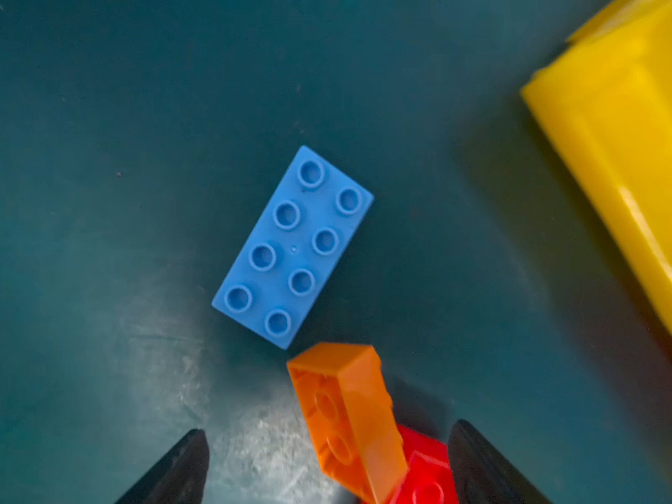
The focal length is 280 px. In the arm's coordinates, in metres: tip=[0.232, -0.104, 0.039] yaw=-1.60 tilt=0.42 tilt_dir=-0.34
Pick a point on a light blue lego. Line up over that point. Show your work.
Light blue lego: at (310, 219)
Where the gripper would land: (315, 409)
Offset right in the image: about -0.002 m
Offset up in the image: about 0.068 m
Image right, in the arm's axes = (cos(yaw), sin(yaw)) = (cos(-1.60), sin(-1.60)) = (-0.029, -1.000)
Image up, in the arm's axes = (-sin(yaw), cos(yaw)) = (1.000, -0.029)
Move = offset right * image right + offset up * image up = -0.002 * (-0.029, -1.000) + 0.068 * (1.000, -0.029) = (0.068, 0.000) m
Goal = tip + move = (0.232, -0.104) + (0.068, 0.000) = (0.300, -0.104) m
Length of the move = sqrt(0.068^2 + 0.000^2) = 0.068 m
Lined up before the move (within 0.02 m)? 0.068 >= 0.02, so no
